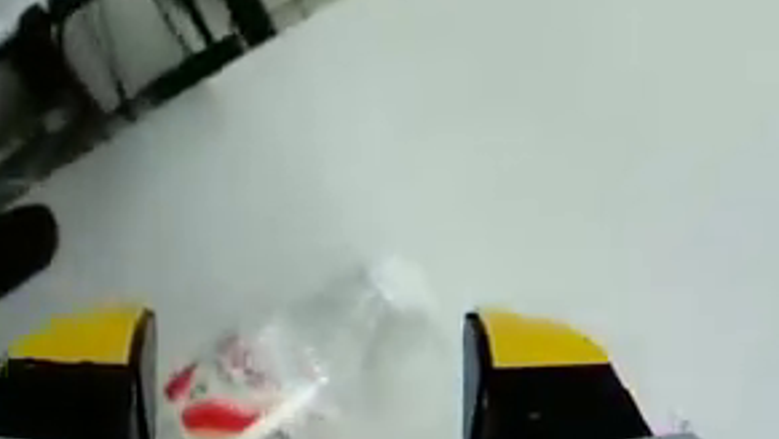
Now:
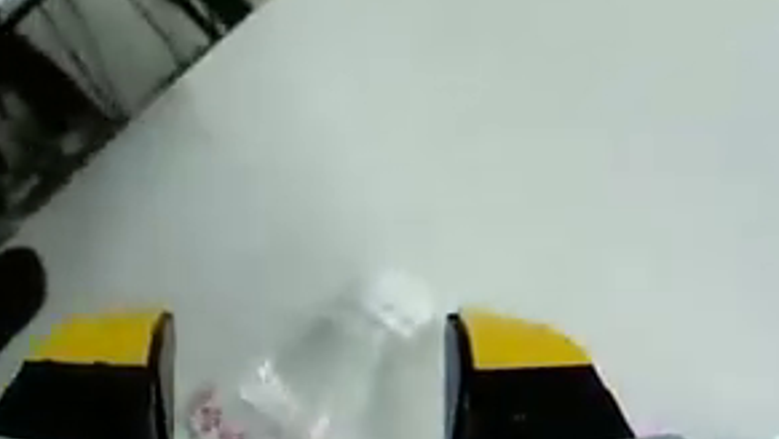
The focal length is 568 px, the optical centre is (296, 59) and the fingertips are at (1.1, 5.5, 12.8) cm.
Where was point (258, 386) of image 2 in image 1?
[275, 334]
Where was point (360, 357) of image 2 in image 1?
[362, 323]
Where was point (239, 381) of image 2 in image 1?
[259, 328]
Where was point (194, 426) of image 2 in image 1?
[222, 362]
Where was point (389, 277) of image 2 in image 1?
[388, 261]
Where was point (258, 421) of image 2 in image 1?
[276, 363]
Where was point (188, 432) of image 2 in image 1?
[216, 367]
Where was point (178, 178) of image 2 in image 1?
[190, 167]
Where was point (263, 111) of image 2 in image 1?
[284, 118]
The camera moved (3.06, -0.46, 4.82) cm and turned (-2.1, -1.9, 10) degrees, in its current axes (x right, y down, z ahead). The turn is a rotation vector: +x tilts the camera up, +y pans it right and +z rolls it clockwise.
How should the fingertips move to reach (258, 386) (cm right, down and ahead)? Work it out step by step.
In image 1: (275, 334)
Lens distortion: too large to triangulate
Depth ≈ 15.9 cm
Right of the camera ≈ -1.2 cm
Down from the camera ≈ 10.5 cm
From the fingertips = (right, down, depth) - fingertips = (-1.2, 10.5, 15.9) - (1.1, 5.5, 12.8) = (-2.3, 5.0, 3.1) cm
Between the fingers? no
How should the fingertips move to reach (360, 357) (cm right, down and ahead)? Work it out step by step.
In image 1: (362, 323)
Lens distortion: too large to triangulate
Depth ≈ 16.4 cm
Right of the camera ≈ 2.1 cm
Down from the camera ≈ 9.6 cm
From the fingertips = (right, down, depth) - fingertips = (2.1, 9.6, 16.4) - (1.1, 5.5, 12.8) = (1.0, 4.1, 3.6) cm
Between the fingers? no
